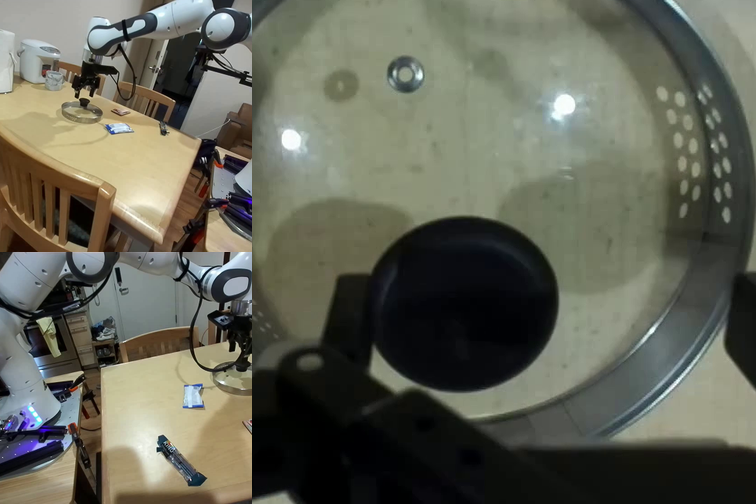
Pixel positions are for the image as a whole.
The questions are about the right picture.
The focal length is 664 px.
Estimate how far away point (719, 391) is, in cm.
29.2
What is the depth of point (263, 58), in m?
0.236
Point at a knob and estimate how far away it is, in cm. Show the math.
Position in the image: (465, 306)
Endpoints: (458, 217), (470, 391)
Size in the image = sqrt((470 - 458)**2 + (391 - 217)**2) = 174 px
Real size ~ 5.0 cm
Depth = focal length * real size / size in the image = 664 * 5.0 / 174 = 19.1 cm
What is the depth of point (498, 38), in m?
0.234
